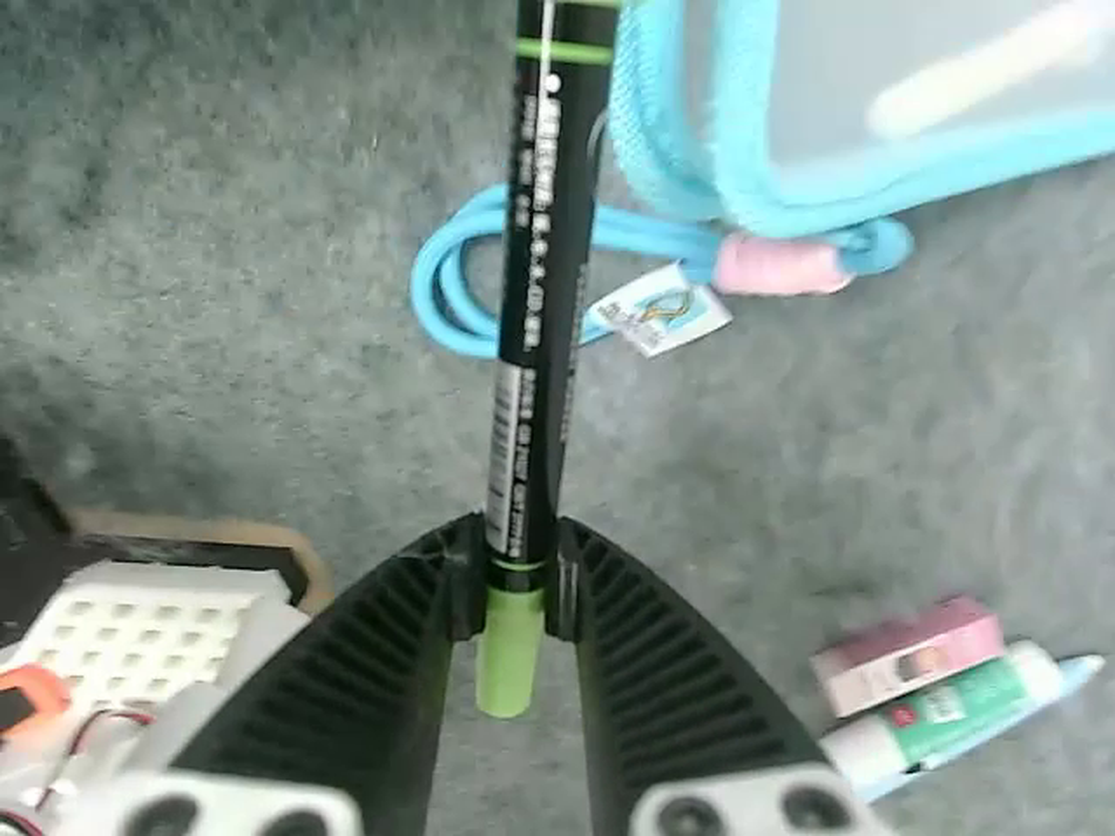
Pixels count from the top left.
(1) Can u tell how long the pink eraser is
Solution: ~63 mm
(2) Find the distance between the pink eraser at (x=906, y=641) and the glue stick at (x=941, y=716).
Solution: ~31 mm
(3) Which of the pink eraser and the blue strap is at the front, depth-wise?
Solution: The blue strap
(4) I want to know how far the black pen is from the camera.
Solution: ~104 mm
